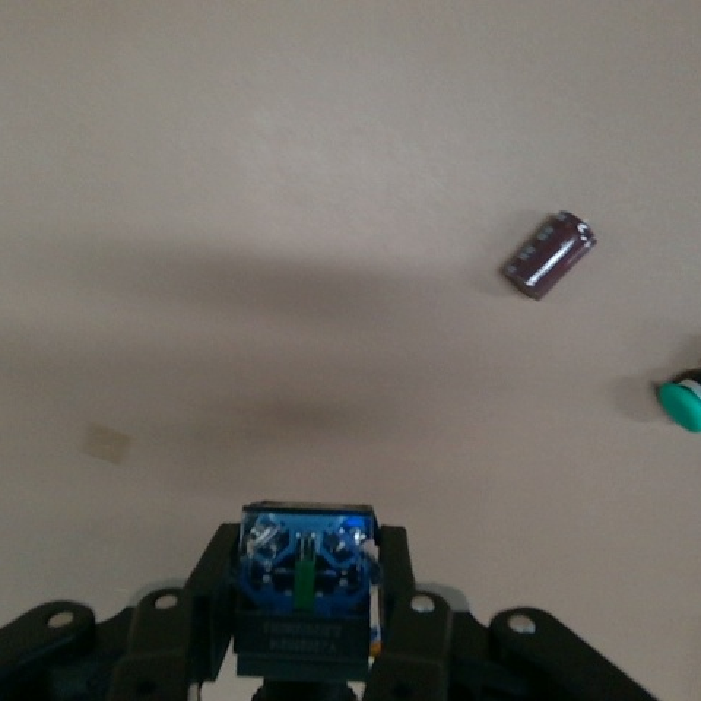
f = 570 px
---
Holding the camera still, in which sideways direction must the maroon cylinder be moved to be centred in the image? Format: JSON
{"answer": "left"}
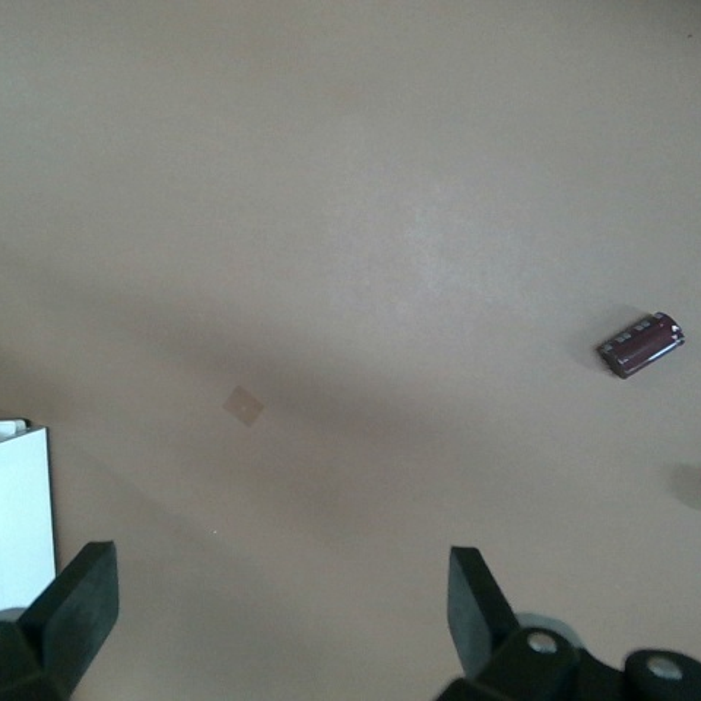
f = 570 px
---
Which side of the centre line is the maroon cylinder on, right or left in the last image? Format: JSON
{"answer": "right"}
